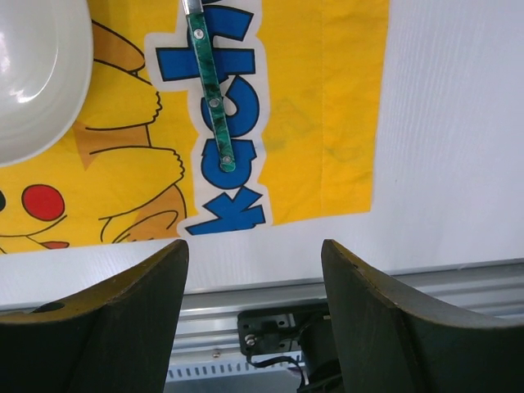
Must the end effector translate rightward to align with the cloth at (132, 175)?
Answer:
No
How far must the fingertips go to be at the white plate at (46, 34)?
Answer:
Roughly 7.6 in
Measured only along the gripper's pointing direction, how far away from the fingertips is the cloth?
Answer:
Roughly 4.1 in
